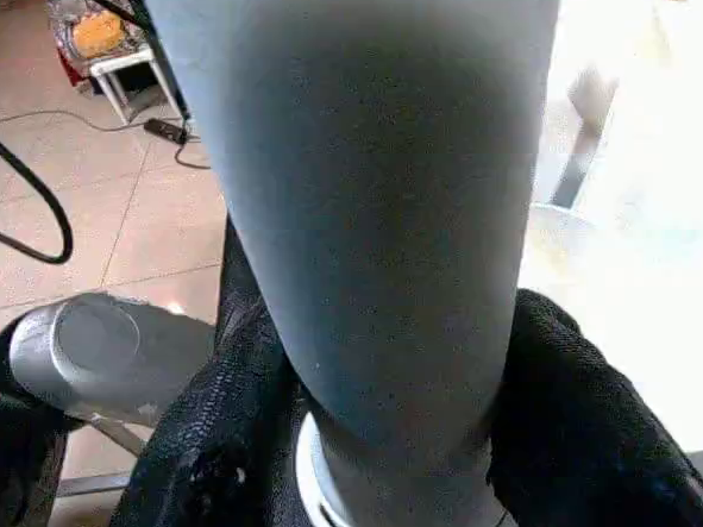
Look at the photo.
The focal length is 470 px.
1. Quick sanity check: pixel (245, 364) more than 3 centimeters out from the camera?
yes
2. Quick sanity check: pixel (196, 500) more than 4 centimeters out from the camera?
yes
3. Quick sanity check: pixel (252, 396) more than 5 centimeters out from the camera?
yes
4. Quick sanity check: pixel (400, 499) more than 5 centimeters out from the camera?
yes
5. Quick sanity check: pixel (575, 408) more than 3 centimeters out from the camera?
yes
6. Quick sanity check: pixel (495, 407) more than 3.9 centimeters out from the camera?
yes
